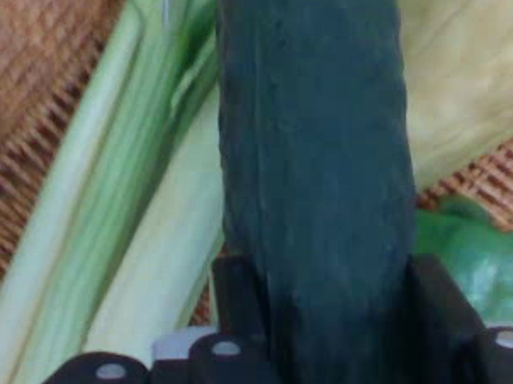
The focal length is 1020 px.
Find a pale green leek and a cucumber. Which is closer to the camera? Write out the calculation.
Pale green leek: at (112, 201), depth ≈ 28.4 cm
Cucumber: at (315, 116), depth ≈ 16.8 cm
Compare the depths: 16.8 < 28.4
Closer: cucumber
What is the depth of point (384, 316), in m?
0.166
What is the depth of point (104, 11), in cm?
32.0
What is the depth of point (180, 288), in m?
0.276
